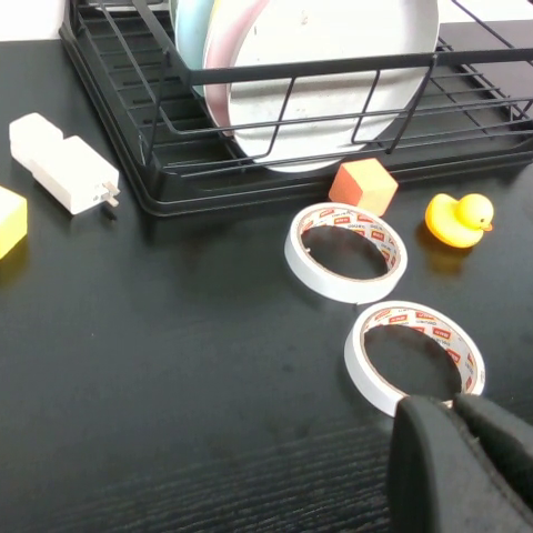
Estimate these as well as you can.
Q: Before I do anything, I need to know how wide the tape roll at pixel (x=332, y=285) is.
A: 93 millimetres
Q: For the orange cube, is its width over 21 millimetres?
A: yes
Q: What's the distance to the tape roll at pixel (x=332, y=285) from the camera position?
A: 513 millimetres
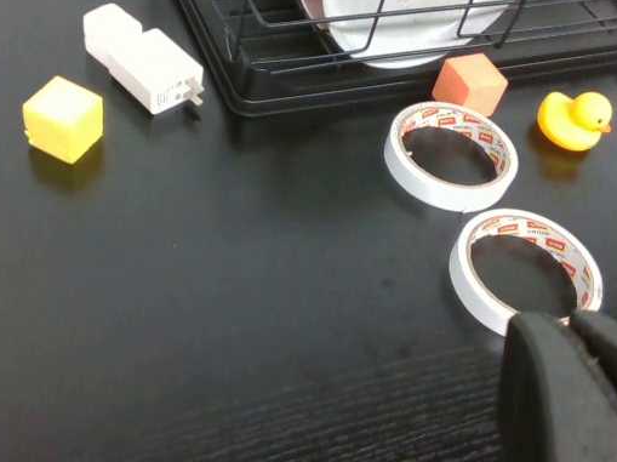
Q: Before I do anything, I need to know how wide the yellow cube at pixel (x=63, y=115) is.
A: 55 millimetres
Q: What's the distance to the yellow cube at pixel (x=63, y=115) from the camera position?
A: 476 millimetres
